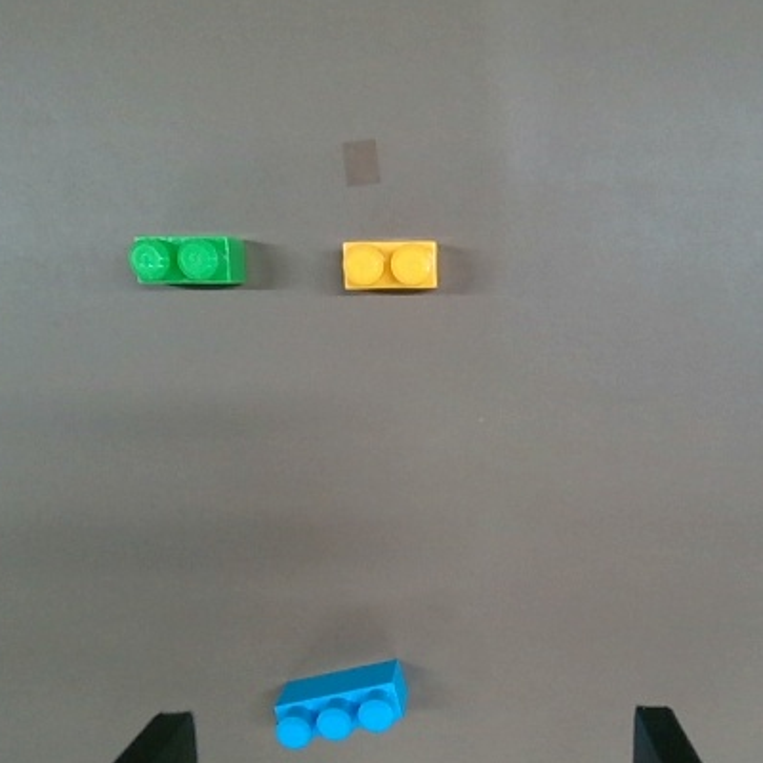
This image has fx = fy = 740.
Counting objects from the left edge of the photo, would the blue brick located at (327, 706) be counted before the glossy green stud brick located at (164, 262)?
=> No.
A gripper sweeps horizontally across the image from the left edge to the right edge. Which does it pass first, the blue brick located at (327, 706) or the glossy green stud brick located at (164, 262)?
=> The glossy green stud brick.
